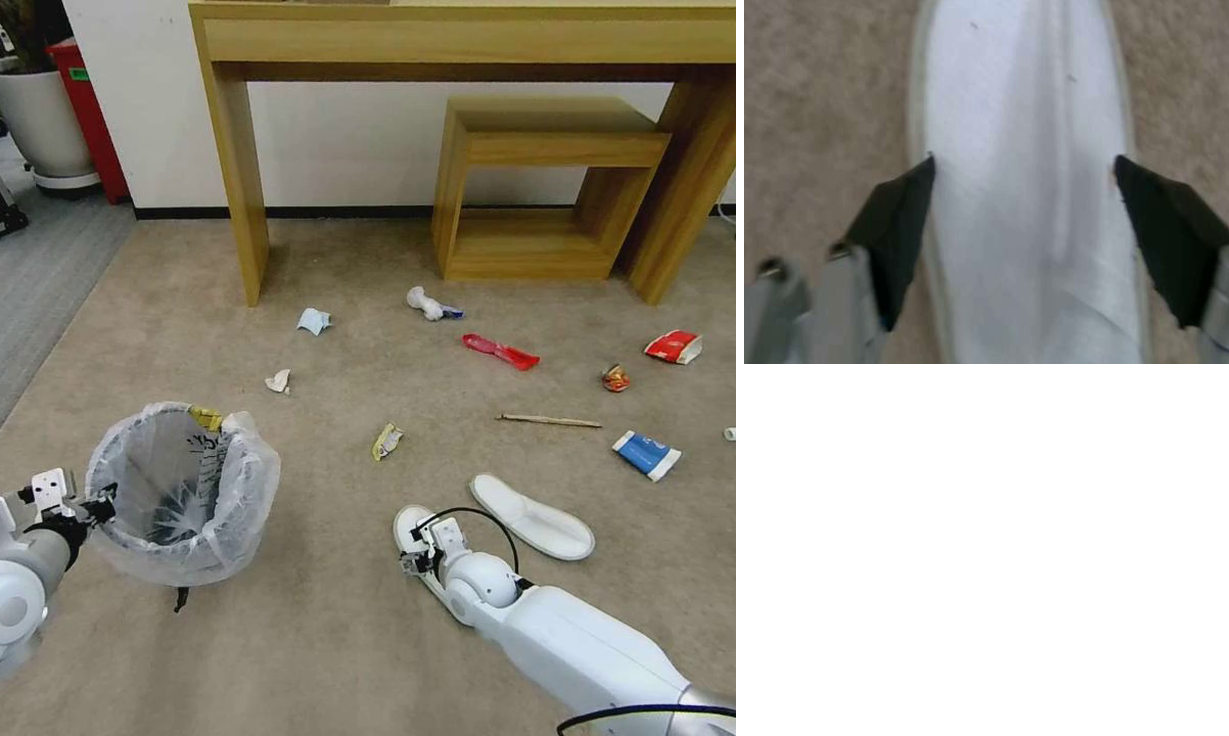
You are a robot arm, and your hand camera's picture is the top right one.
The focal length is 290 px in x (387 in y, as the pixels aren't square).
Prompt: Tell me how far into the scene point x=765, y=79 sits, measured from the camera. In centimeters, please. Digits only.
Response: 14

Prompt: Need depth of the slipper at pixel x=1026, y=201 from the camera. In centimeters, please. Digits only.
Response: 14

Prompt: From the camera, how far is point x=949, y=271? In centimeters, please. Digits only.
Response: 14

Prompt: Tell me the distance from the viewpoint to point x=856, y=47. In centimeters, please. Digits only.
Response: 14

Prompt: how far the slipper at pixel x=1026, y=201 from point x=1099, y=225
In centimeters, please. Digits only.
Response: 4

